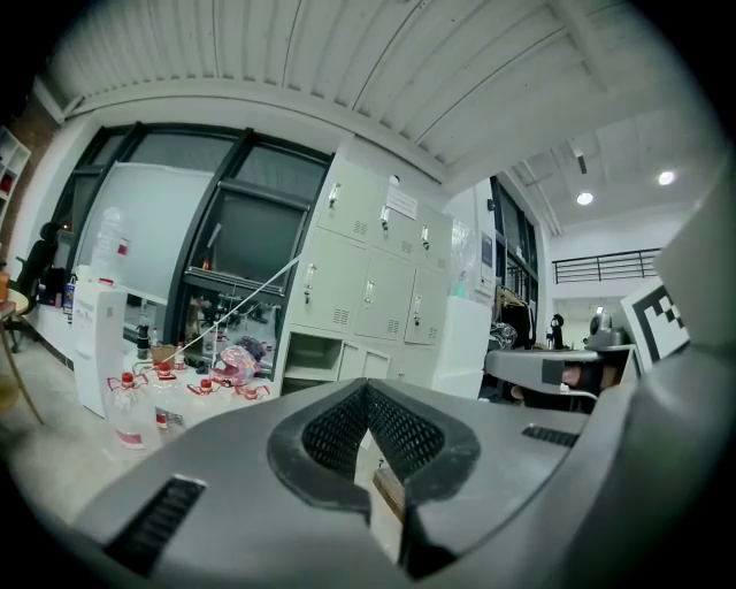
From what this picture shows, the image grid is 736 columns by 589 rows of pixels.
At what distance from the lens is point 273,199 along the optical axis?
127.7cm

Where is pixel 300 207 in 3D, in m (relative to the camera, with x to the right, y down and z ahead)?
(-0.588, -0.765, 1.386)

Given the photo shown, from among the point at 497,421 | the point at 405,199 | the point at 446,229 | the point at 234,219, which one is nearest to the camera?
the point at 497,421

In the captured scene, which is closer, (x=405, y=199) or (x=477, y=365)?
(x=405, y=199)

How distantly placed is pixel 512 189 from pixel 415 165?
384.0cm

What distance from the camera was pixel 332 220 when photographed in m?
0.778

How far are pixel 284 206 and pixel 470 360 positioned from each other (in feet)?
6.500

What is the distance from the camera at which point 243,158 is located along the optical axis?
121.8 cm

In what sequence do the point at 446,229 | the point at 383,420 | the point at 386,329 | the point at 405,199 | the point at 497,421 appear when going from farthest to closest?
the point at 446,229 > the point at 405,199 > the point at 386,329 > the point at 383,420 > the point at 497,421

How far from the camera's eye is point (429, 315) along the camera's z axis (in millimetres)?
1004

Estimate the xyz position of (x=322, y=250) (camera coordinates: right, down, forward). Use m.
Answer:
(-0.202, -0.198, 0.755)

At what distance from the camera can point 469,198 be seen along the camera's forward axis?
6.768ft

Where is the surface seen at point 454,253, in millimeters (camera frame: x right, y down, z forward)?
(663, -308, 1221)

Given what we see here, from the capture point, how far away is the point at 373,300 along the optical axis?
85.0 centimetres

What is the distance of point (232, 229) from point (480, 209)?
3023 millimetres

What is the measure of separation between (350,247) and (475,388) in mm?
1324

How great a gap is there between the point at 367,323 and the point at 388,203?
0.675 m

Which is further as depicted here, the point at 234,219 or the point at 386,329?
the point at 234,219

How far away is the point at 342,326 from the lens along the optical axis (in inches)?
30.73

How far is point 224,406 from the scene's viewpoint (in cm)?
64.6

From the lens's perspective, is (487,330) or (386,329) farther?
(487,330)

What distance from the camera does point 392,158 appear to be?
1.530m

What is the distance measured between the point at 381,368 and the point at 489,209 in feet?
9.753
